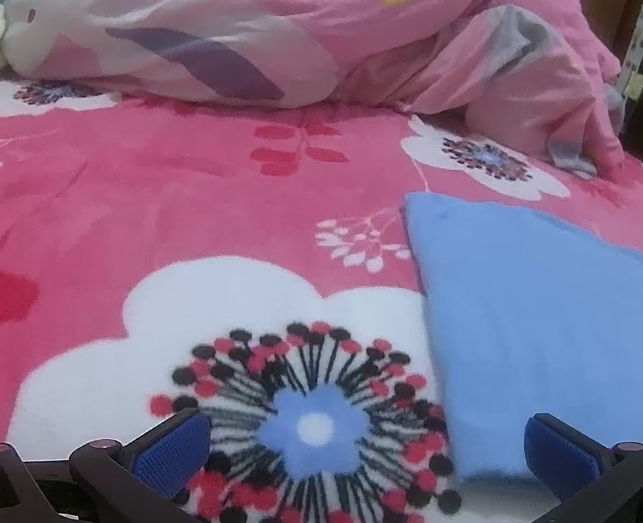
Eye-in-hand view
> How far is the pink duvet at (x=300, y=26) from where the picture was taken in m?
0.51
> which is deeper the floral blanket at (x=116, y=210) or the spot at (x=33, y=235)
floral blanket at (x=116, y=210)
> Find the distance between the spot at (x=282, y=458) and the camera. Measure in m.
0.17
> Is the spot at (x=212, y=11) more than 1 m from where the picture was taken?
no
